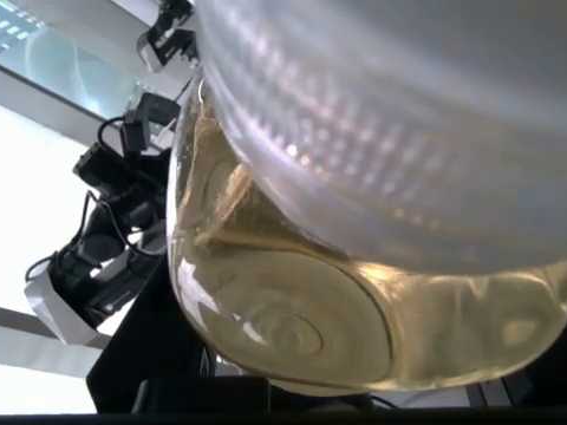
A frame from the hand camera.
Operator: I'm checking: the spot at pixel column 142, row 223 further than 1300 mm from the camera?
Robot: no
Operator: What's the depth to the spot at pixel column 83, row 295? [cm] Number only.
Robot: 62.9
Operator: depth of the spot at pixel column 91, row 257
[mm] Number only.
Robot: 576
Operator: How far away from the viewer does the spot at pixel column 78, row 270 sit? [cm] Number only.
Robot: 60.4
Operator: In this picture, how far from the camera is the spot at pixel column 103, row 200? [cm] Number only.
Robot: 53.3
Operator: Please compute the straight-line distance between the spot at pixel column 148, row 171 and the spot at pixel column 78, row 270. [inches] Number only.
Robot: 8.6
